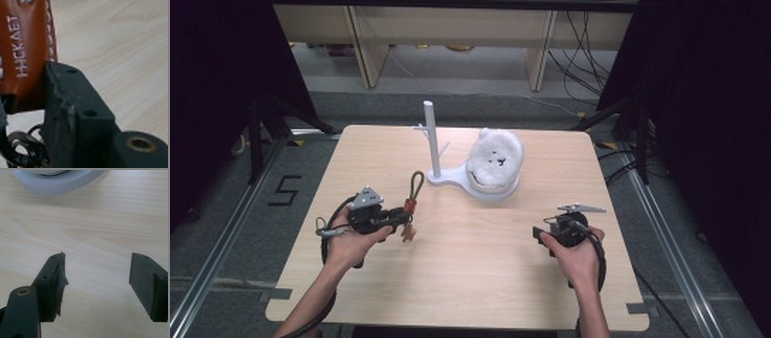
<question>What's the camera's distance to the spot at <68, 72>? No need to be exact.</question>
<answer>As far as I can tell, the spot at <68, 72> is 9 centimeters from the camera.</answer>
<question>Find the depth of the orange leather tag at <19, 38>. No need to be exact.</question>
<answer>Looking through the camera, the orange leather tag at <19, 38> is about 9 centimeters away.</answer>
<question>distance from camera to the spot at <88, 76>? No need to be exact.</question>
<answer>The spot at <88, 76> is at a depth of 24 centimeters.</answer>
